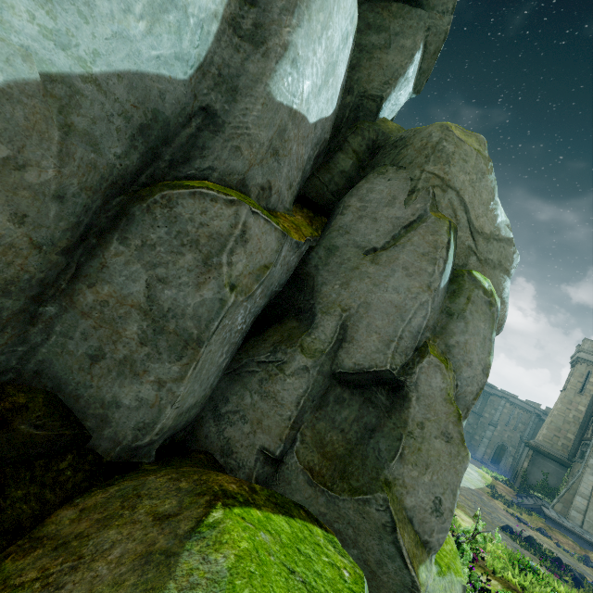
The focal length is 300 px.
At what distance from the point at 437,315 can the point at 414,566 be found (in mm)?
3390

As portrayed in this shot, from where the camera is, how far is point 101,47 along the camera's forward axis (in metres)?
2.65

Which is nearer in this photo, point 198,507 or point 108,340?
point 198,507

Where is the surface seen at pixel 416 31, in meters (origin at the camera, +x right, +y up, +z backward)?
(2.93, 6.47, -7.25)

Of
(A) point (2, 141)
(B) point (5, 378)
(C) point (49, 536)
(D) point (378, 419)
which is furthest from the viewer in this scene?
(D) point (378, 419)

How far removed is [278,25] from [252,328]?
15.0 feet

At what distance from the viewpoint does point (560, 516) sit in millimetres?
21719

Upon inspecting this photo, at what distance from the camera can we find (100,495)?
9.53ft

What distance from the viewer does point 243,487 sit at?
2.89 meters

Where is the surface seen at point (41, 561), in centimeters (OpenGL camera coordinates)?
(-198, -206, -230)

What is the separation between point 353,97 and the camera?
24.1 ft

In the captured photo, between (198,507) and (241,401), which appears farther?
(241,401)

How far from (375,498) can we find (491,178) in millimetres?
6236

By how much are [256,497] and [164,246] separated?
287 centimetres

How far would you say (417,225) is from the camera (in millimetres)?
5395

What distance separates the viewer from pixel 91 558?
225cm

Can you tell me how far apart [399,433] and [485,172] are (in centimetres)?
530

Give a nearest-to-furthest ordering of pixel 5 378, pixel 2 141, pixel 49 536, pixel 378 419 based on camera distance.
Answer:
pixel 2 141
pixel 49 536
pixel 5 378
pixel 378 419

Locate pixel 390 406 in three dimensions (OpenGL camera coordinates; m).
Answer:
(1.47, -1.71, -4.62)

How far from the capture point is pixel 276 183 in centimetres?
517

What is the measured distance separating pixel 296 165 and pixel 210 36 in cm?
253

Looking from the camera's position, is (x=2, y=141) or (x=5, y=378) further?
(x=5, y=378)

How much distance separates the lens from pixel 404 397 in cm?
447
